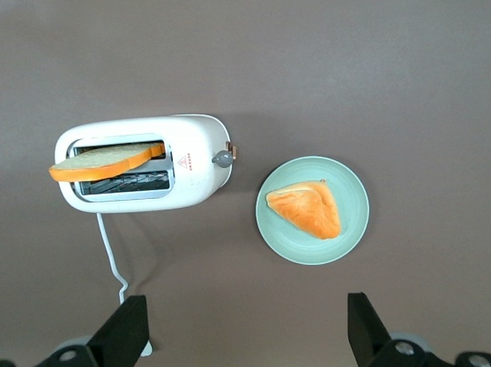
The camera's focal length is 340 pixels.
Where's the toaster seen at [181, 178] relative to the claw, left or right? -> left
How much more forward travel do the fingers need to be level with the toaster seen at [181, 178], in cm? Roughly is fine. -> about 31 cm
